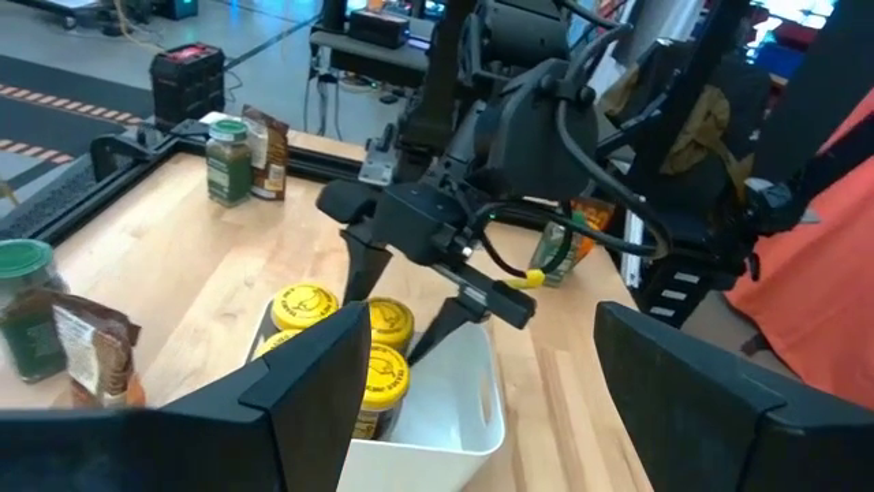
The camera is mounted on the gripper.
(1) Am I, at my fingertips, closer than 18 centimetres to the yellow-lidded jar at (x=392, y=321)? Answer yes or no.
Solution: no
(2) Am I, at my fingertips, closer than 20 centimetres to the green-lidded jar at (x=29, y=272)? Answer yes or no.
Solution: no
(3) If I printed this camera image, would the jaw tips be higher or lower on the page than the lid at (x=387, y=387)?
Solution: higher
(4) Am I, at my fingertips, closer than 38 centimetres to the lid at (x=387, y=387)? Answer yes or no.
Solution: yes
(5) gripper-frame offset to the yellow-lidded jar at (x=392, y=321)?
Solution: left 4.8 centimetres / down 11.2 centimetres / forward 20.4 centimetres
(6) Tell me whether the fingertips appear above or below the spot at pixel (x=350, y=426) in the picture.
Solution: above
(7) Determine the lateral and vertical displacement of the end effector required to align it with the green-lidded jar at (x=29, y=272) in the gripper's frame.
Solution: left 29.5 centimetres / down 6.2 centimetres
